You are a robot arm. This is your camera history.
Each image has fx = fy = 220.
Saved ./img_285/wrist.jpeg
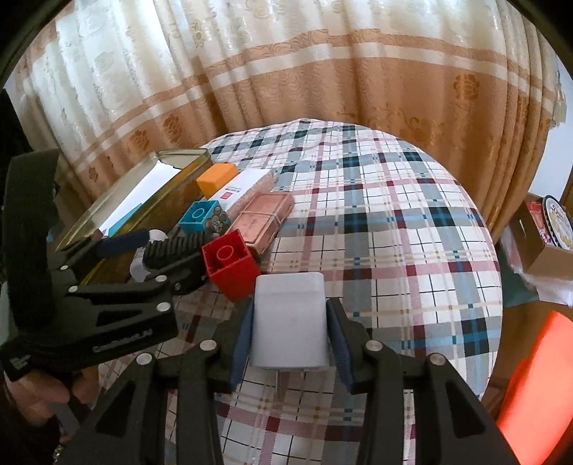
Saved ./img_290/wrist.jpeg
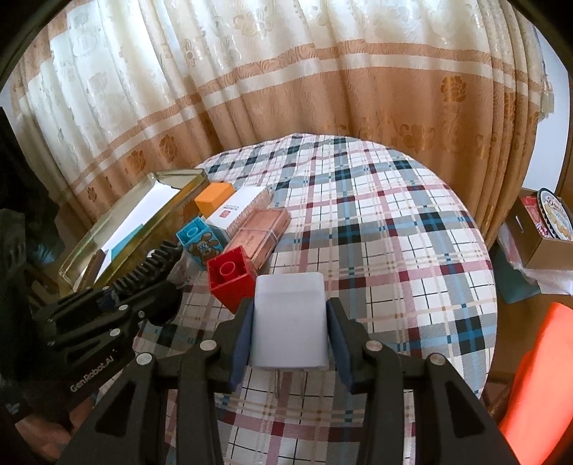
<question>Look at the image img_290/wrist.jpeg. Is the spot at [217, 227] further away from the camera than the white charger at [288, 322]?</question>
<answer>Yes</answer>
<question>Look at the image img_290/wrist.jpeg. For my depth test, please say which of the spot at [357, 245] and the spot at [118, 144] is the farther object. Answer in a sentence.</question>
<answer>Of the spot at [357, 245] and the spot at [118, 144], the one sitting further away is the spot at [118, 144].</answer>
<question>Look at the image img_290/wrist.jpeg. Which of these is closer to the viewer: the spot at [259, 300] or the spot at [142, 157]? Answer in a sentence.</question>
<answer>Of the spot at [142, 157] and the spot at [259, 300], the one nearer the lens is the spot at [259, 300].</answer>
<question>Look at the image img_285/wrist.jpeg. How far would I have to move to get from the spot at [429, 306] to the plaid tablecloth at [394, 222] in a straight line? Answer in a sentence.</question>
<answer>The actual distance between the spot at [429, 306] and the plaid tablecloth at [394, 222] is close to 8 cm.</answer>
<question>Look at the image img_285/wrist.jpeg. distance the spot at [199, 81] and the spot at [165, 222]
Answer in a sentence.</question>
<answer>Between the spot at [199, 81] and the spot at [165, 222], the distance is 39 cm.</answer>
